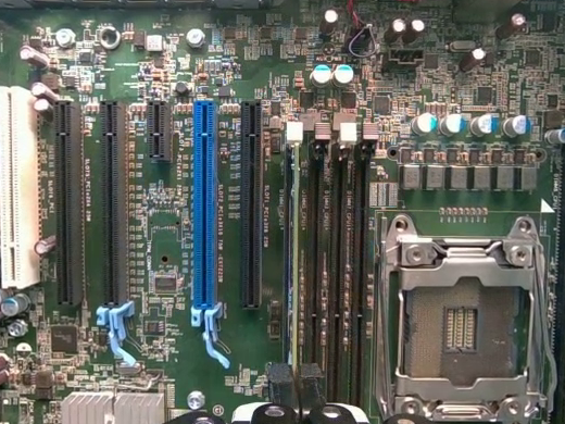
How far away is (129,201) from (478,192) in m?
0.16

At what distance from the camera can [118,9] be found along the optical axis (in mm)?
190

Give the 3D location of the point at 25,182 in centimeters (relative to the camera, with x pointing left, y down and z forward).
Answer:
(11.3, -1.3, 18.4)

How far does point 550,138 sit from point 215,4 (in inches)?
6.36

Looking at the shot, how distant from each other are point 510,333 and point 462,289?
3.1cm

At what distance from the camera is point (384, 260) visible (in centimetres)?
19.5

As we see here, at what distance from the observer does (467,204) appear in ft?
0.65

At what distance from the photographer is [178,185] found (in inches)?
7.66

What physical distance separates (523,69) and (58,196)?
0.711ft

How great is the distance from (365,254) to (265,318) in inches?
2.14

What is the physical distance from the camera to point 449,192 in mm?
196

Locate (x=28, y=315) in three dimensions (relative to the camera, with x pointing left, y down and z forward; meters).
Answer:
(0.119, 0.049, 0.197)

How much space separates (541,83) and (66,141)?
214 millimetres

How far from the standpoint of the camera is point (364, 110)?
0.636ft

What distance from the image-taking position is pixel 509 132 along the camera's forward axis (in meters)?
0.19

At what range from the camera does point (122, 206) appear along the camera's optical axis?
191mm

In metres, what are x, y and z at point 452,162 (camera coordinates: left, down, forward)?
(-0.077, -0.022, 0.195)

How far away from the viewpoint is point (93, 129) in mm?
193
